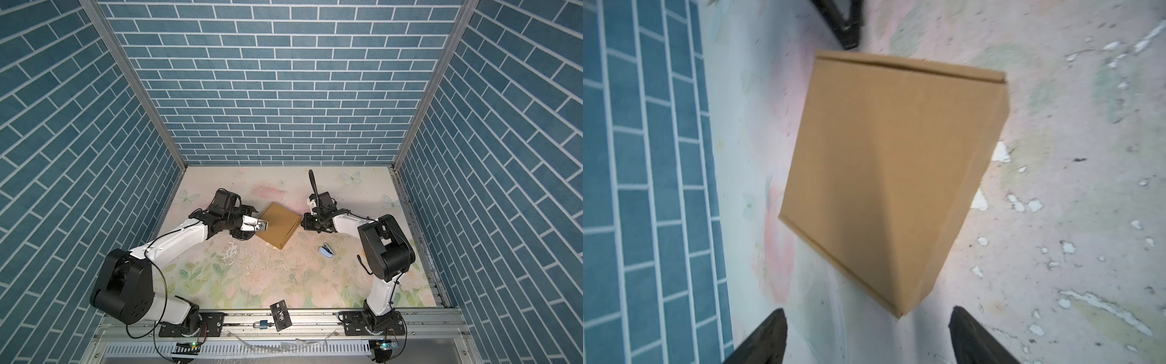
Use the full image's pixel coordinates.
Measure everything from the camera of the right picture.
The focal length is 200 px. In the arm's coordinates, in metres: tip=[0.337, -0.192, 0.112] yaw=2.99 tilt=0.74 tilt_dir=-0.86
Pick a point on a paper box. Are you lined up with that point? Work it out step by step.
Paper box: pixel (882, 173)
Going straight down, the gripper lands at: (907, 280)
Error right in the image: about -0.018 m
Error up in the image: about 0.066 m
Image right, in the arm's axes = (cos(yaw), sin(yaw)) = (cos(2.99), sin(2.99)) = (-0.989, 0.151)
Image up, in the arm's axes = (-sin(yaw), cos(yaw)) = (-0.151, -0.989)
Move = error right * image right + error up * image up = -0.018 * (-0.989, 0.151) + 0.066 * (-0.151, -0.989) = (0.008, -0.068) m
New position = tip + move = (0.337, -0.192) + (0.008, -0.068) = (0.345, -0.260) m
Distance to move = sqrt(0.008^2 + (-0.068)^2) = 0.068 m
Lined up (within 0.02 m)? 0.068 >= 0.02, so no
